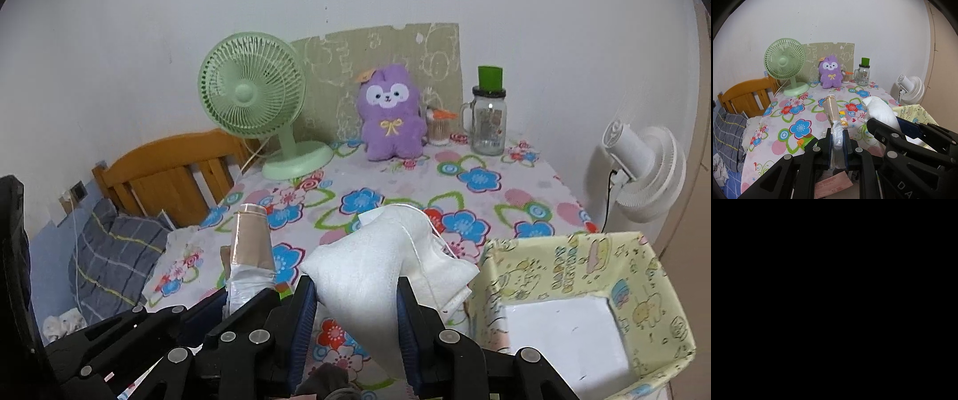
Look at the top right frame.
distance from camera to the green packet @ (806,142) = 23.7cm
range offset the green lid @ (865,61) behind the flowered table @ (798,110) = 11.8cm
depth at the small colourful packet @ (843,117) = 31.9cm
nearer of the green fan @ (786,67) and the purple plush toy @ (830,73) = The green fan
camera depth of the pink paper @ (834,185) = 14.2cm
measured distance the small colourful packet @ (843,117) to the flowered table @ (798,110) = 20.3cm
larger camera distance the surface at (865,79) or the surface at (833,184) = The surface at (865,79)
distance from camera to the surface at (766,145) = 23.5cm
